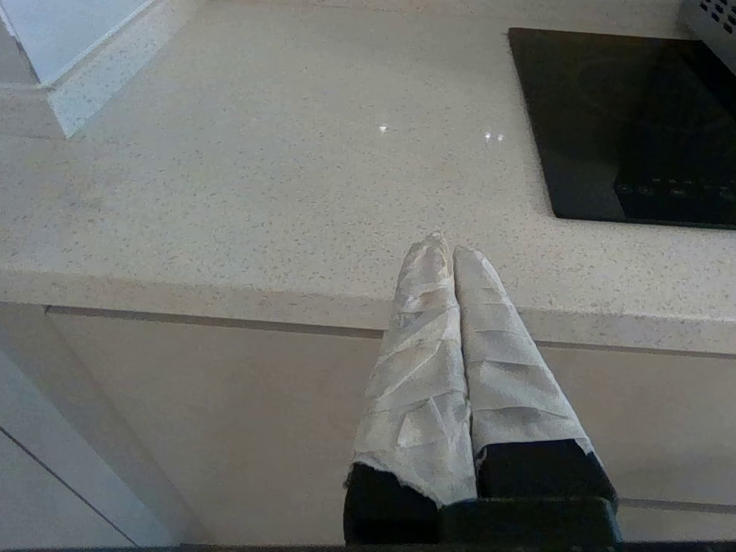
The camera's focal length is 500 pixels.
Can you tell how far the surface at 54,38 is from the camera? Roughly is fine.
about 0.52 m
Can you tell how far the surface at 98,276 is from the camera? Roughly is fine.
about 0.41 m
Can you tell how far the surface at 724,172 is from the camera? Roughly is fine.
about 0.47 m
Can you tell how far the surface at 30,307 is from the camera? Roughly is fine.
about 0.47 m
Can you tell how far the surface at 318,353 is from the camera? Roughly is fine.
about 0.45 m
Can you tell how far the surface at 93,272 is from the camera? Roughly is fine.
about 0.41 m
